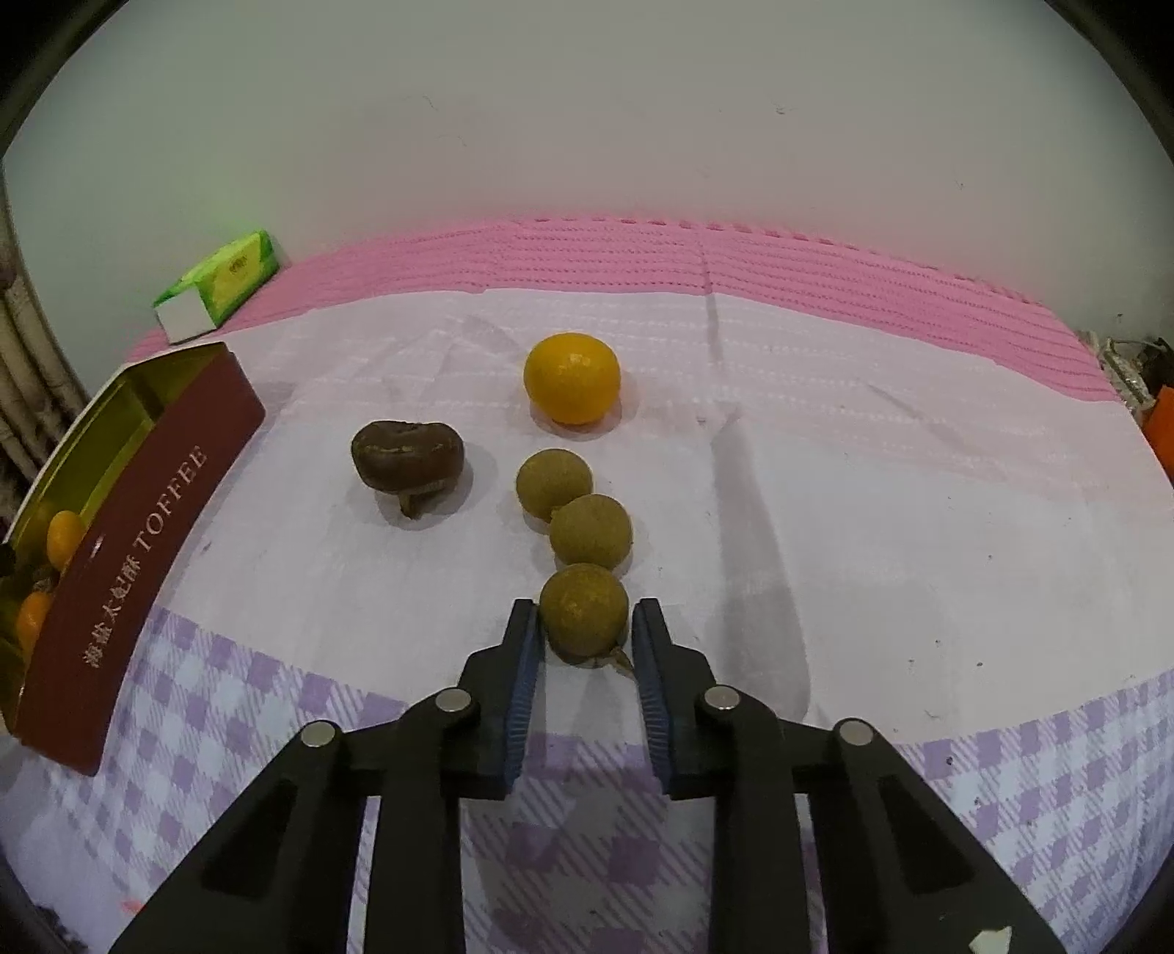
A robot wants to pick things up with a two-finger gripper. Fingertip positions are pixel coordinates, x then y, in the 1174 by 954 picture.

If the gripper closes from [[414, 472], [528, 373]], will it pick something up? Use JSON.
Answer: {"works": false, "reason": "finger_hits_object"}

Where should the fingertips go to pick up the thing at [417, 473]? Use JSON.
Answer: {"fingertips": [[393, 560], [434, 420]]}

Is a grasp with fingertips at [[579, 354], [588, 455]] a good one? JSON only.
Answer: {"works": true}

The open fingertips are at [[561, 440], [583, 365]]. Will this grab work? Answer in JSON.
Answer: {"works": true}

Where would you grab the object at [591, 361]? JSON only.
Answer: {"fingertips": [[512, 441], [627, 365]]}

